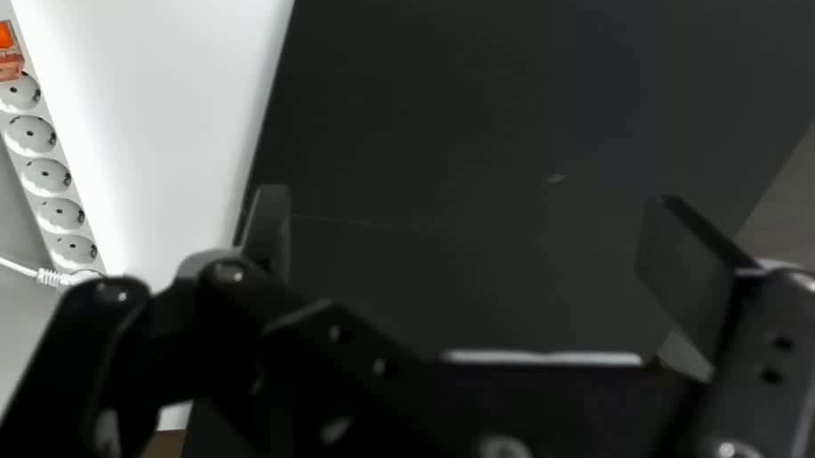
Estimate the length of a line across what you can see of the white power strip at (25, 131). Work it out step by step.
Real span ≈ 4.3 cm
Endpoints: (4, 139), (53, 122)
Span in the image = √((53 - 4)² + (139 - 122)²) = 52 px
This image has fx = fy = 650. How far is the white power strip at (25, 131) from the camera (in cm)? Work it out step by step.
Distance = focal length · real span / span in the image = 650 · 4.3 / 52 = 53.8 cm
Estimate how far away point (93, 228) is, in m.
0.615
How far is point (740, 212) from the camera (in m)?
0.818
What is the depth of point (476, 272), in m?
0.783
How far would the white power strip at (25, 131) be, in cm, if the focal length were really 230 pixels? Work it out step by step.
Distance = focal length · real span / span in the image = 230 · 4.3 / 52 = 19.0 cm
